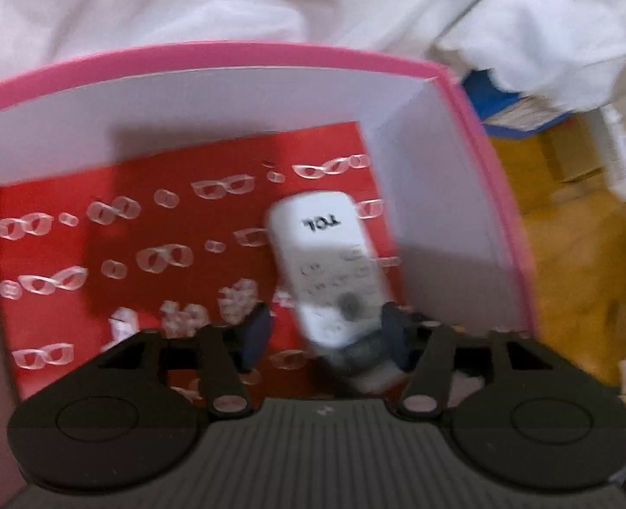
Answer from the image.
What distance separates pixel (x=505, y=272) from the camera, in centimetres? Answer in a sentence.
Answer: That's 17.1 centimeters.
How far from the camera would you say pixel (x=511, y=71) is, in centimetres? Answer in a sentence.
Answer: It's about 21.6 centimeters away.
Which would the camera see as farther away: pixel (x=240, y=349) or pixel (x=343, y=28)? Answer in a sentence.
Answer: Pixel (x=343, y=28) is the farther one.
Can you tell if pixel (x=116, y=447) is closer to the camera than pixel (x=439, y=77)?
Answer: yes
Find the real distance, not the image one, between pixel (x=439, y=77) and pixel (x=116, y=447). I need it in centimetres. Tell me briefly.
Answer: 21.9 centimeters
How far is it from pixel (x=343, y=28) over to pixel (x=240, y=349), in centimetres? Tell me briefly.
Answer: Around 21.4 centimeters.
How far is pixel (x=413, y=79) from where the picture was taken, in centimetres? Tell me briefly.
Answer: Maybe 16.3 centimeters.
